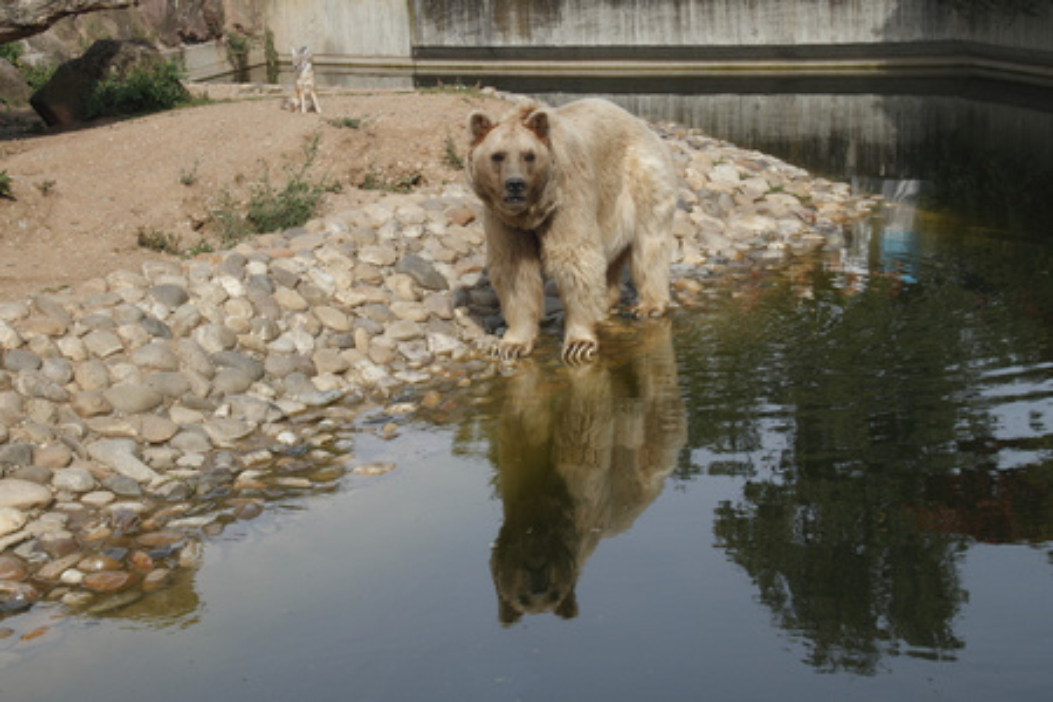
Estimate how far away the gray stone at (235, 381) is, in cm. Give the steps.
Edges: (212, 381), (253, 381)
Real span ≈ 28.9 cm
Span in the image = 253 - 212 = 41 px
Focal length ≈ 1250 px
Distance = focal length * real span / span in the image = 1250 * 28.9 / 41 = 881.1 cm
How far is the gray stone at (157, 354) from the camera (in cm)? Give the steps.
Edges: (131, 355), (178, 358)
Real span ≈ 33.3 cm
Span in the image = sqrt((178 - 131)^2 + (358 - 355)^2) = 47 px
Distance = focal length * real span / span in the image = 1250 * 33.3 / 47 = 885.6 cm
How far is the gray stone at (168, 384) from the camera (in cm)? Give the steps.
Edges: (141, 382), (187, 382)
Real span ≈ 32.0 cm
Span in the image = 187 - 141 = 46 px
Distance = focal length * real span / span in the image = 1250 * 32.0 / 46 = 869.6 cm
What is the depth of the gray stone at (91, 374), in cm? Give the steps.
Edges: (74, 374), (109, 374)
Real span ≈ 24.4 cm
Span in the image = 109 - 74 = 35 px
Distance = focal length * real span / span in the image = 1250 * 24.4 / 35 = 871.4 cm
